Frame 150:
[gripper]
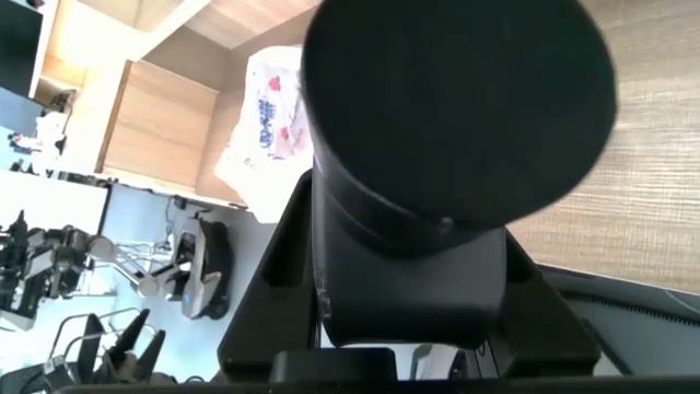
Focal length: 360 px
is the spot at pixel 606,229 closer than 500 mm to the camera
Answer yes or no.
Yes

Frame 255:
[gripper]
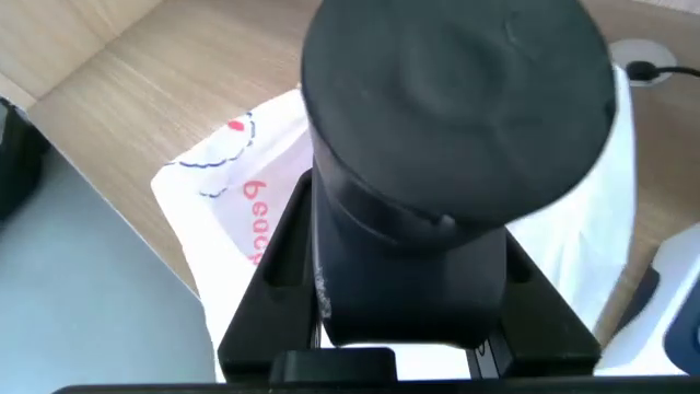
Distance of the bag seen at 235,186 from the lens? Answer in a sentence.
It's about 248 mm away.

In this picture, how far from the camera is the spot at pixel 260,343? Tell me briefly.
Somewhere near 69 mm.

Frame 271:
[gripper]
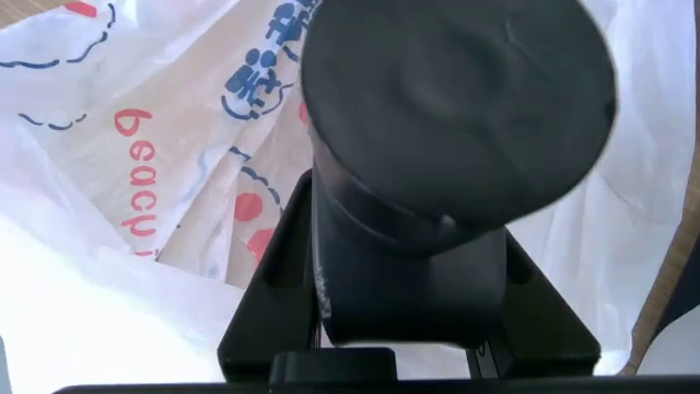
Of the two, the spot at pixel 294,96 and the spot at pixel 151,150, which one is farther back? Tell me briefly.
The spot at pixel 294,96, by depth.

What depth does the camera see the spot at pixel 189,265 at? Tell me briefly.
Somewhere near 179 mm.

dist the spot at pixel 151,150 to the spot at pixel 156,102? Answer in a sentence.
It's about 24 mm.

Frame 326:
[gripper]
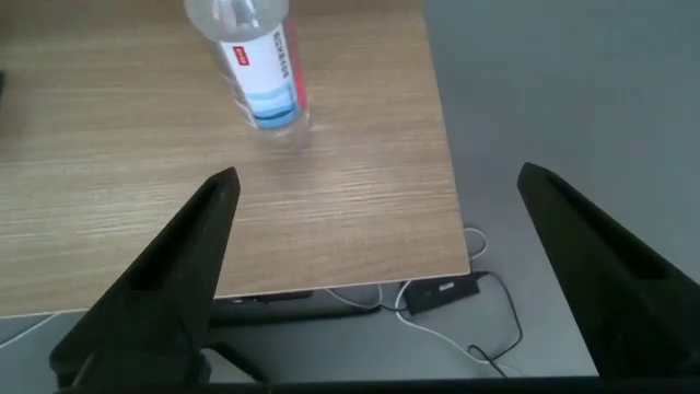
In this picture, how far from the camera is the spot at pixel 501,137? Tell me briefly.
Around 1181 mm.

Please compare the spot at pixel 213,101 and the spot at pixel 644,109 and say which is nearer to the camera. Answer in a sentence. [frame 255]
It's the spot at pixel 644,109.

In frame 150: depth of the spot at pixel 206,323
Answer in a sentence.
I'd say 2317 mm.

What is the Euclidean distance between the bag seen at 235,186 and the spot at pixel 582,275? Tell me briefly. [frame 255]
Straight line: 229 mm.

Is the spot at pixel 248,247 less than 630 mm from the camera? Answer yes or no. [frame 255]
Yes

